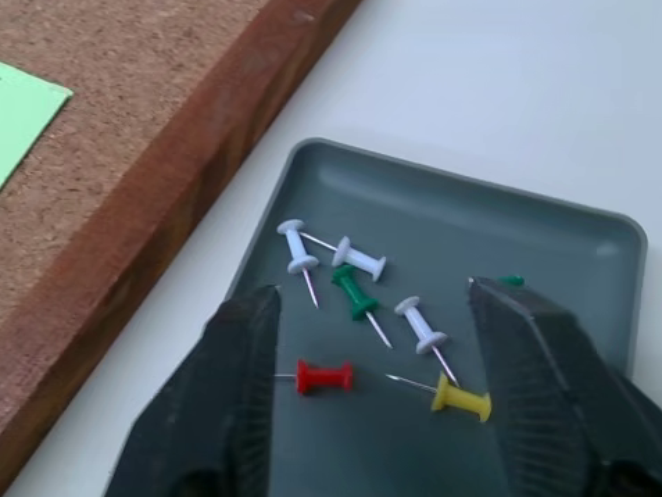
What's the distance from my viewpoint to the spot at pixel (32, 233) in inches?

Its depth is about 5.4 in.

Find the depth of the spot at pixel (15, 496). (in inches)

The spot at pixel (15, 496) sits about 4.7 in away.

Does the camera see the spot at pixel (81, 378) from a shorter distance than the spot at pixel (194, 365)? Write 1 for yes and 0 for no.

0

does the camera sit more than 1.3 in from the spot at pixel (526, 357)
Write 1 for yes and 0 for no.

1

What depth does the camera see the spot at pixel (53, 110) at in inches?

The camera is 6.1 in from the spot at pixel (53, 110).

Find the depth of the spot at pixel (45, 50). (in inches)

It's roughly 6.5 in from the lens.

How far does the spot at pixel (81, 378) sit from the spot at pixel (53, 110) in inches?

About 3.1 in.

